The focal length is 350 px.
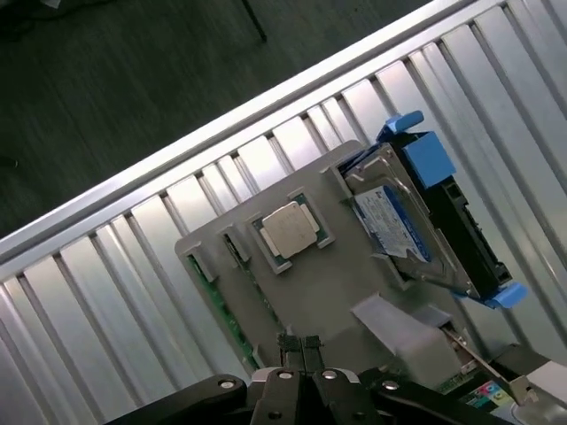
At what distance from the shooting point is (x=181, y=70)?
120.7 cm

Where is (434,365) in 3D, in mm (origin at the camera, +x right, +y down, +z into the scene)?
(87, 85, 199)

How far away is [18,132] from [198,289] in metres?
1.24

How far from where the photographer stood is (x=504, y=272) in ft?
0.63

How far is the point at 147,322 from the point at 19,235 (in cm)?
15.2

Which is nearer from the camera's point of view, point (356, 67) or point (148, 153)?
point (356, 67)

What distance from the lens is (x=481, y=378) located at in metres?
0.33

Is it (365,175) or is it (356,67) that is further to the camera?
(356,67)

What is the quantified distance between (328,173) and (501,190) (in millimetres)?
186

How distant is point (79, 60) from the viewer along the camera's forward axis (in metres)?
1.20

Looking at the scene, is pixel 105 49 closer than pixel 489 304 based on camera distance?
No

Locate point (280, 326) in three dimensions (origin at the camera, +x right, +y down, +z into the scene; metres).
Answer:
(-0.002, 0.103, 0.329)

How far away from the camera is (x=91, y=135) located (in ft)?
3.89

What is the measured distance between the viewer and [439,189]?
0.19m

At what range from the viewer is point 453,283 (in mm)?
211

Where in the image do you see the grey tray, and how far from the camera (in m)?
(336, 311), 0.335 m

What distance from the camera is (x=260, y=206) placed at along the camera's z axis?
337 mm

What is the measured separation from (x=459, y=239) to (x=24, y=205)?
1.38 metres

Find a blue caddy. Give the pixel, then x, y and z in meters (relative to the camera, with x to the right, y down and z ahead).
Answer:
(430, 155), at (0.079, -0.033, 0.187)
